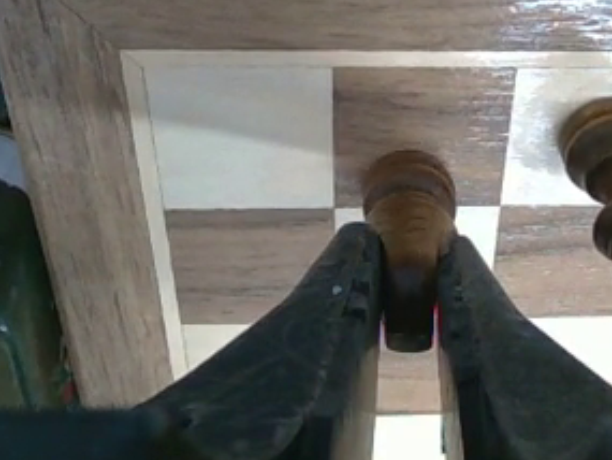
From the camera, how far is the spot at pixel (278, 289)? roughly 18.4 cm
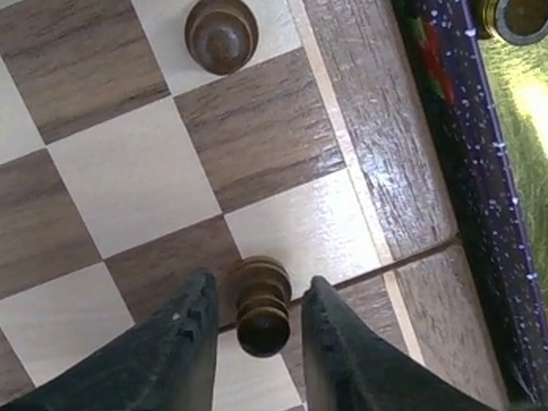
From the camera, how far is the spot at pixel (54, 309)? roughly 16.5 cm
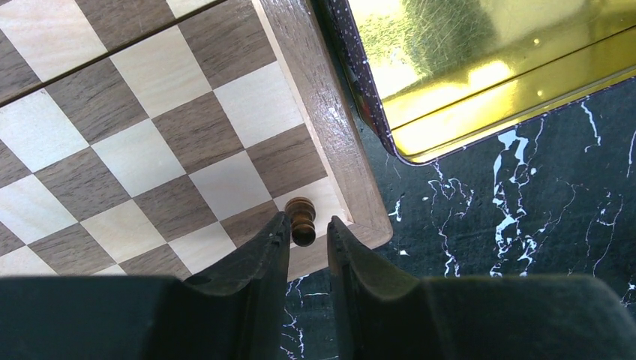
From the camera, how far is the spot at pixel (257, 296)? roughly 6.9 cm
